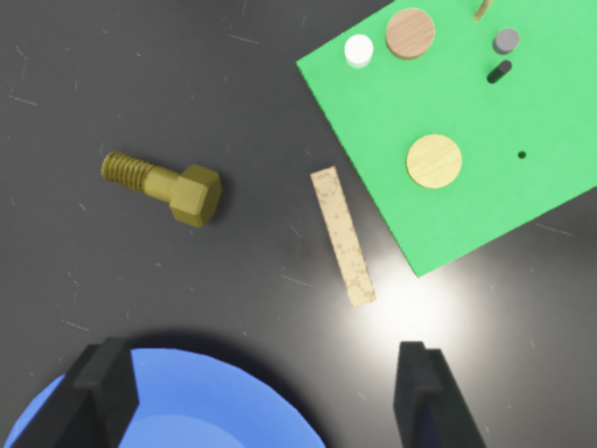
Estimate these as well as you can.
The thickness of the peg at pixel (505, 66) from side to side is 0.007 m.
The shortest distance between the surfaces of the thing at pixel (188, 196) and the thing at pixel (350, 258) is 0.057 m.
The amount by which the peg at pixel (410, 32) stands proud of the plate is 0.007 m.
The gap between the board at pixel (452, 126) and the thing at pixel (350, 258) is 0.011 m.
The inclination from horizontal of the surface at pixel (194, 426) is 0 degrees.
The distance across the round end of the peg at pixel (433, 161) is 0.029 m.
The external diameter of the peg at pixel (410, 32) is 0.026 m.
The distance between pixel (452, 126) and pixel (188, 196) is 0.156 m.
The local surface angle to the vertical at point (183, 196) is 90 degrees.
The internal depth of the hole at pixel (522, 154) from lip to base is 0.009 m.
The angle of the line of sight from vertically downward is 7 degrees.
